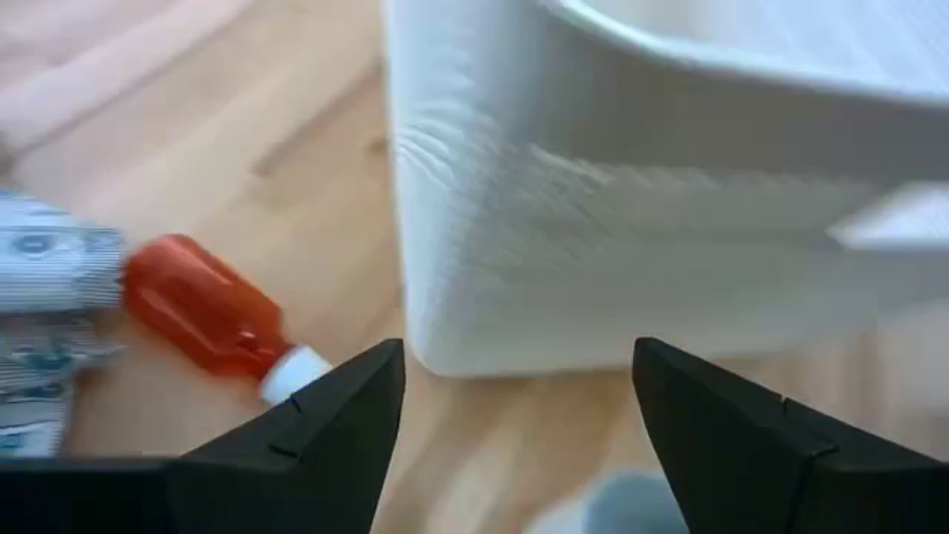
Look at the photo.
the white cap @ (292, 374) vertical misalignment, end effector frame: Down by 6 centimetres.
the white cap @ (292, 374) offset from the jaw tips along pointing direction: 9 centimetres.
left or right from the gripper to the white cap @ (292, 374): Left.
